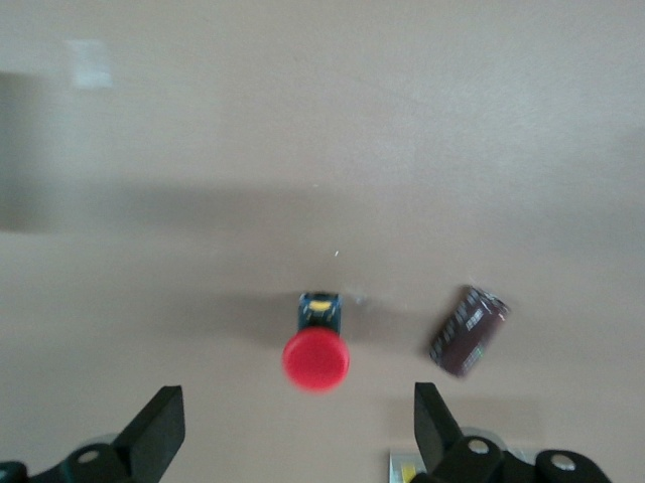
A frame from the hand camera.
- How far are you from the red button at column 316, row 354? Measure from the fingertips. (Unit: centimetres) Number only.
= 6.3
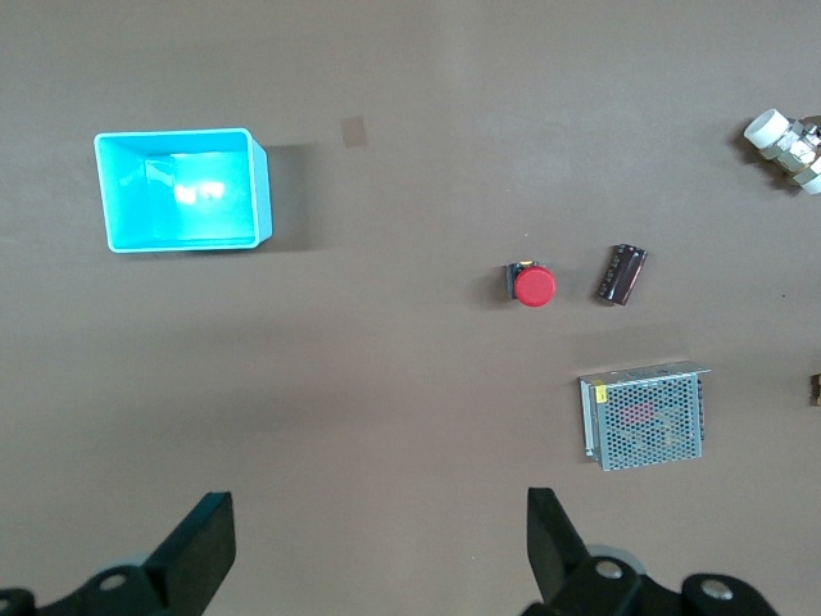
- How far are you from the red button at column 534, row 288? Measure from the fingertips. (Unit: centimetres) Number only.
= 34.2
